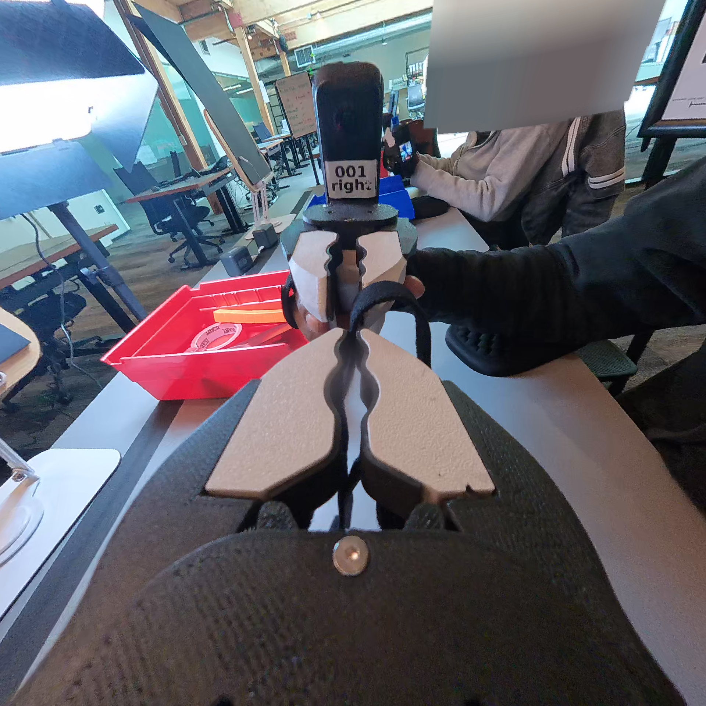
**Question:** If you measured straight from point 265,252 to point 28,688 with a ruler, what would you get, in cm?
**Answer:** 98.5 centimetres

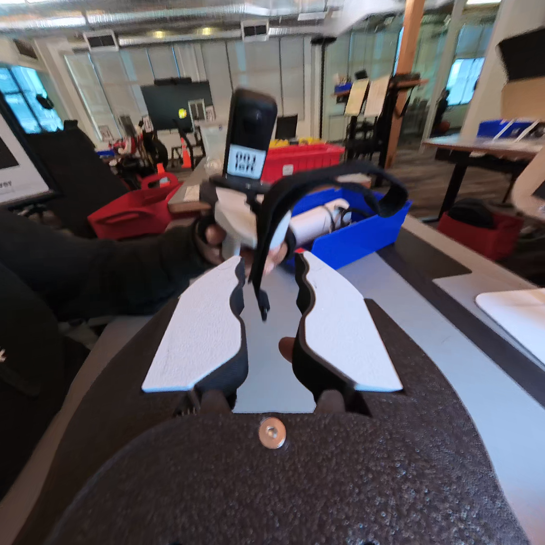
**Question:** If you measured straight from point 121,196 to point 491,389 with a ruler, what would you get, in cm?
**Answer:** 136.8 centimetres

